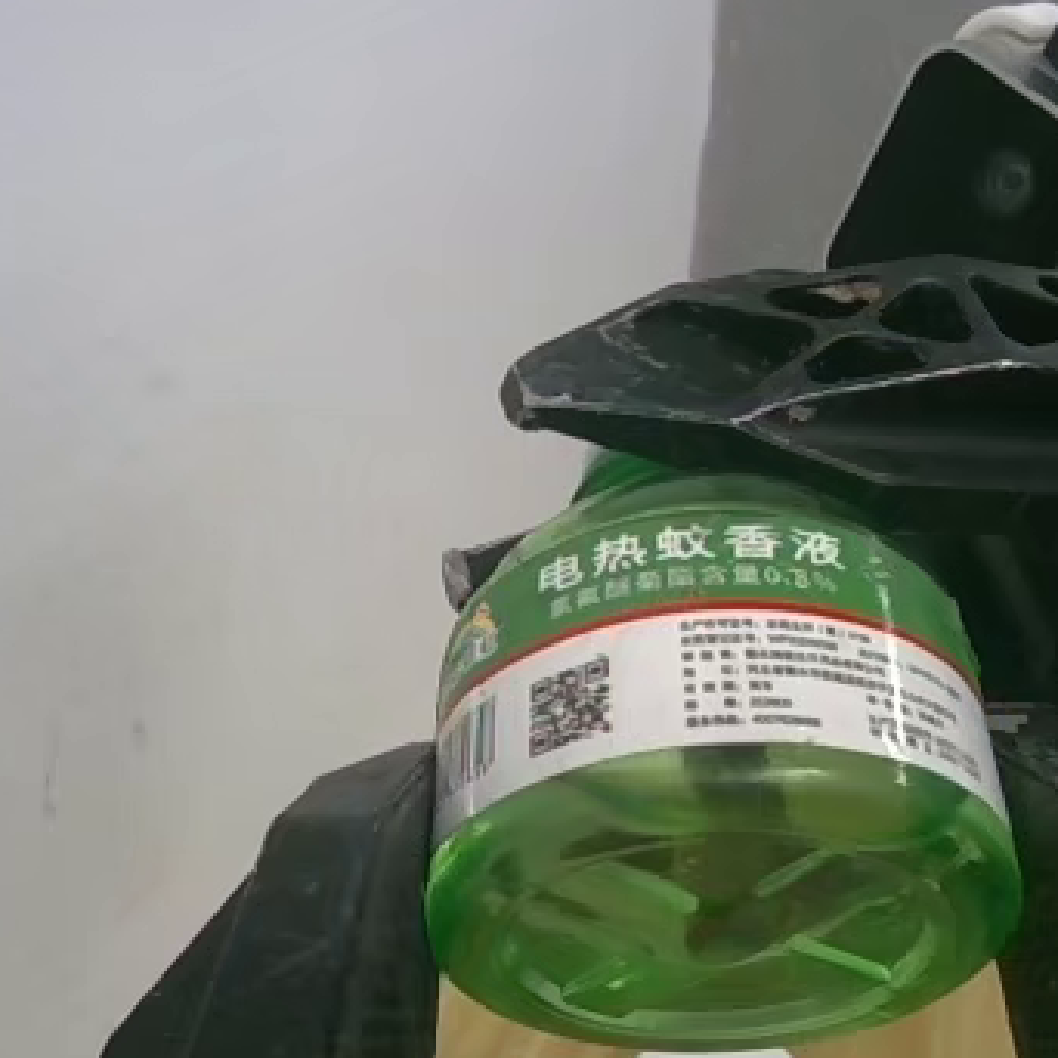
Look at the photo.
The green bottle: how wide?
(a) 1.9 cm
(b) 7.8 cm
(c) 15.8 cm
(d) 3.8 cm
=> (d) 3.8 cm
